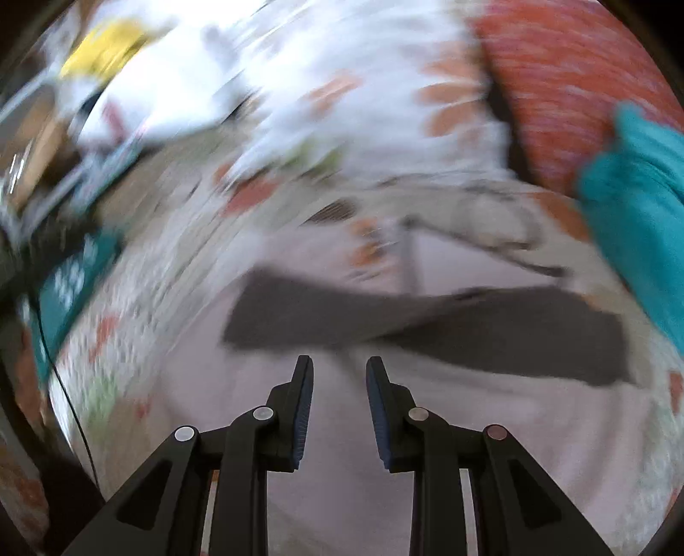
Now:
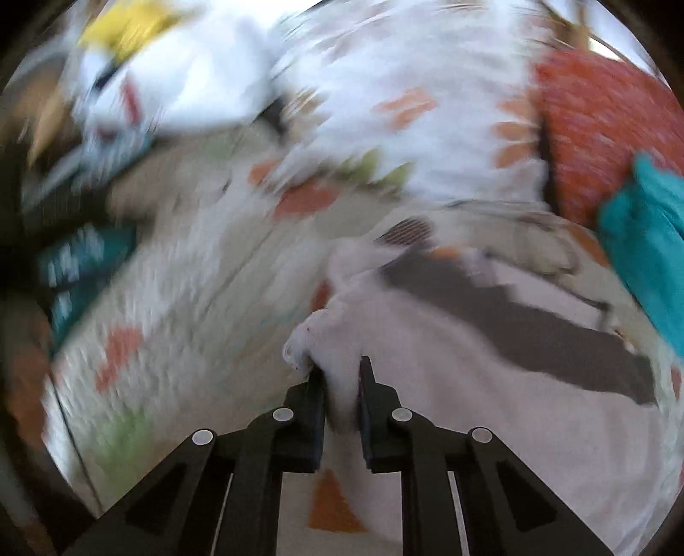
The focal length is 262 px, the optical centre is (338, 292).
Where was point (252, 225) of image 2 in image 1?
[205, 222]
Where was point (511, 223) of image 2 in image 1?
[456, 194]
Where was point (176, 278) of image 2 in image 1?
[147, 272]
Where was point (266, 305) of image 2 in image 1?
[199, 291]
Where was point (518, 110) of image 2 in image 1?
[450, 69]
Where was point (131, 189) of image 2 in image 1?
[123, 198]
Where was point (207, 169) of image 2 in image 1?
[185, 172]
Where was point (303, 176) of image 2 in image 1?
[253, 172]
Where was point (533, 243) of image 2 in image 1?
[475, 215]
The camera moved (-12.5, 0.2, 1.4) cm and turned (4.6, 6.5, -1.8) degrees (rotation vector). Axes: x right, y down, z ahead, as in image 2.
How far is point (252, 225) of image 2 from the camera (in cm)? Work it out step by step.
Same point in image 1: (205, 222)
Lens distortion: too large to triangulate
Estimated depth: about 31.5 cm
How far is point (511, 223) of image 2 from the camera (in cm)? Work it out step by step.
Same point in image 1: (456, 194)
Lens distortion: too large to triangulate
Estimated depth: about 28.9 cm
